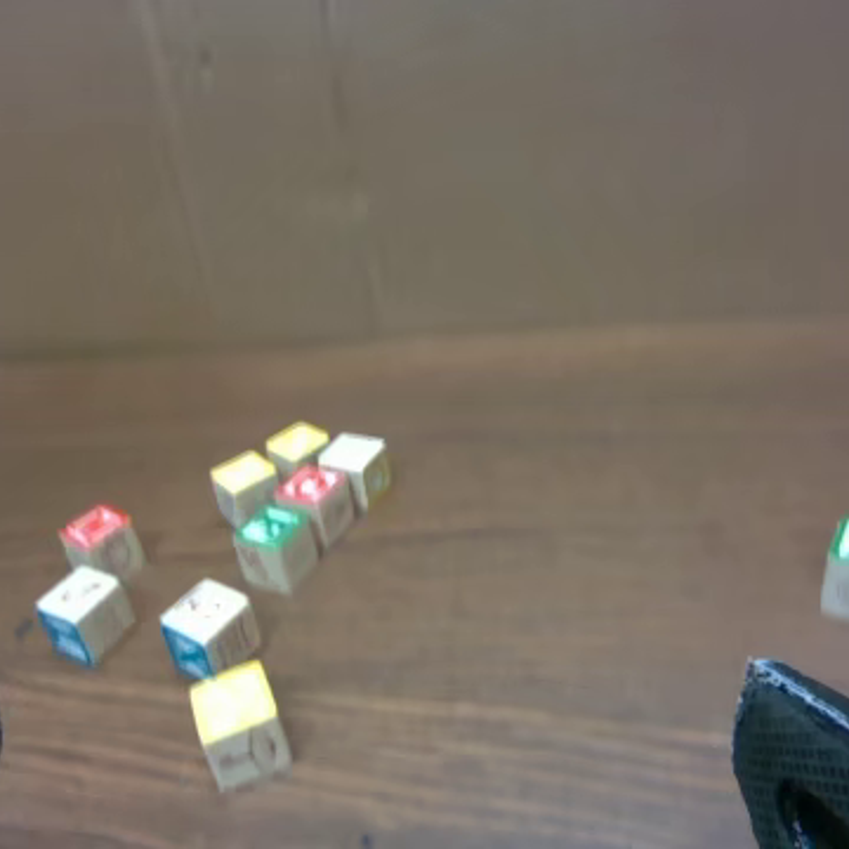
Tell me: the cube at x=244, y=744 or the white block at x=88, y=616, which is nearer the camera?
the cube
